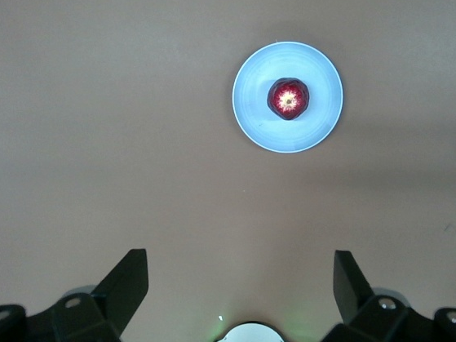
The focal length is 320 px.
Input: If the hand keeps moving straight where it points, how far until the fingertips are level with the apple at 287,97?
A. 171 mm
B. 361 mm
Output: B
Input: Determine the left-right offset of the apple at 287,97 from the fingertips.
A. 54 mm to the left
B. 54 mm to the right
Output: B
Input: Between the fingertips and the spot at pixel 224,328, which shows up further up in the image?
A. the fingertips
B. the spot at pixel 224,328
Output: A
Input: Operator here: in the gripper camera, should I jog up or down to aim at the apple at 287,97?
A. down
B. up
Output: B
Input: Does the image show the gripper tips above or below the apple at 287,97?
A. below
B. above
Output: A
